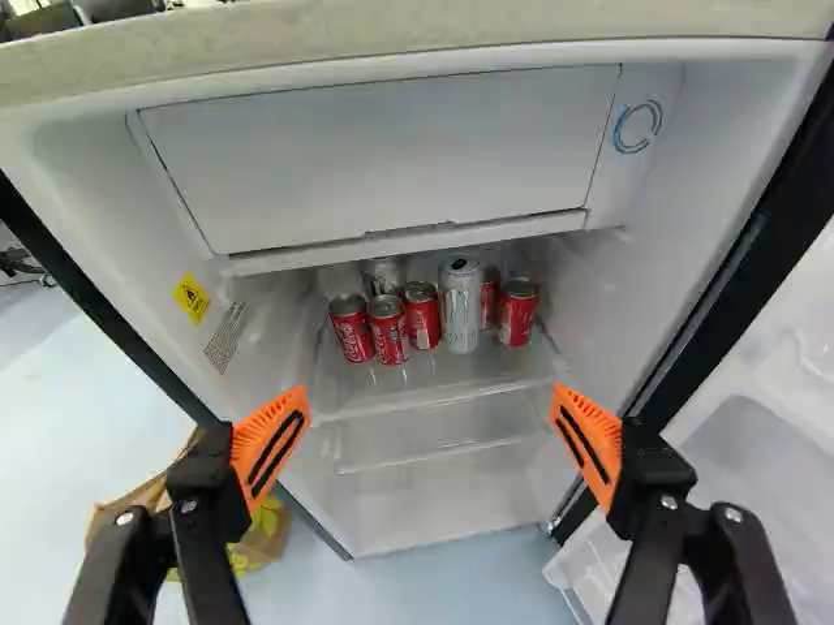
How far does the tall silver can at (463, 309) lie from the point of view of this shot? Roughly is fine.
44 cm
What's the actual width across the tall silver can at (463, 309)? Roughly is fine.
6 cm
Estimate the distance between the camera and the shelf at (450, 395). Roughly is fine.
46 cm
